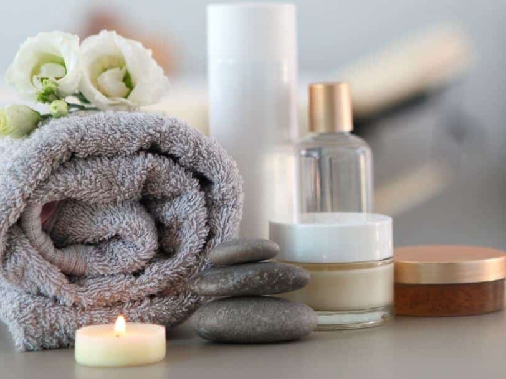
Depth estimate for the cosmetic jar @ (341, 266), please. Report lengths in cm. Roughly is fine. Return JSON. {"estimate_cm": 73}
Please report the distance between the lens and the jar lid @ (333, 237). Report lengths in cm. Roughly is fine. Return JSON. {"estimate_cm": 73}
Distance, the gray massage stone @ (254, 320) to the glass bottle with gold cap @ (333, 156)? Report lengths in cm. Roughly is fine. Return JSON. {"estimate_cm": 13}
